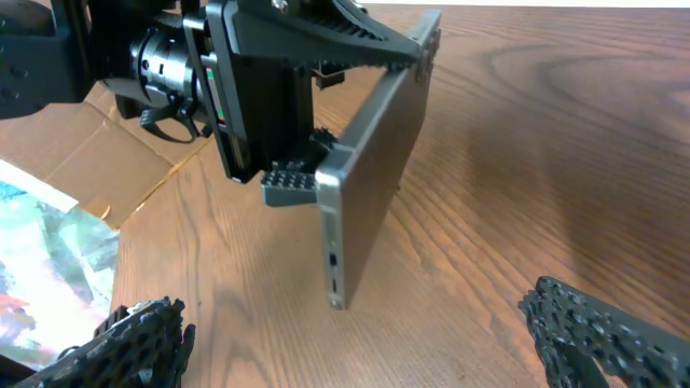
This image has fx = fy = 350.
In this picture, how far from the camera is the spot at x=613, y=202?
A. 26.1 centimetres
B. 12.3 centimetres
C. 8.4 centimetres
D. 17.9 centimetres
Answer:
A.
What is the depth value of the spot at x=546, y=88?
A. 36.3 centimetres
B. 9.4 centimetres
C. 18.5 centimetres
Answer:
A.
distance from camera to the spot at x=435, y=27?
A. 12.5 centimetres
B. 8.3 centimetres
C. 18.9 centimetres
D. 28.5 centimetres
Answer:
C.
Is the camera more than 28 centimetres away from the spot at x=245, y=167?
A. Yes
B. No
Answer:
B.
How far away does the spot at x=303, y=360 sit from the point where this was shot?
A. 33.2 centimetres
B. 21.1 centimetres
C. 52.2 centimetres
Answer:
A.
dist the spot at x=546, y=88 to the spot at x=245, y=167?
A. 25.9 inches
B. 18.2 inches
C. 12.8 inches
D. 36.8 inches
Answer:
C.
